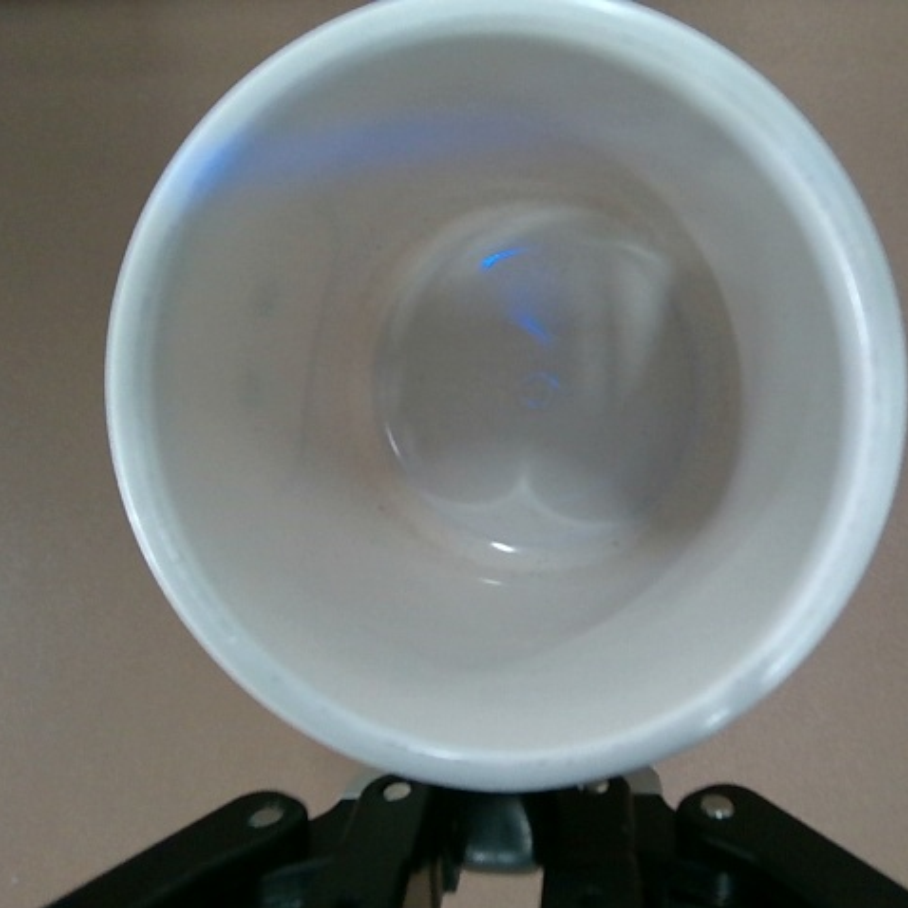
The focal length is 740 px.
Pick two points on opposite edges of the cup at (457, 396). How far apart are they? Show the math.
True span ≈ 9.5 cm
Edge pixels: (107, 396), (905, 396)
Span in the image = 905 - 107 = 798 px
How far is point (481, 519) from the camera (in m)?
0.17
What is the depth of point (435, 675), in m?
0.10
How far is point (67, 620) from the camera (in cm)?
18.4
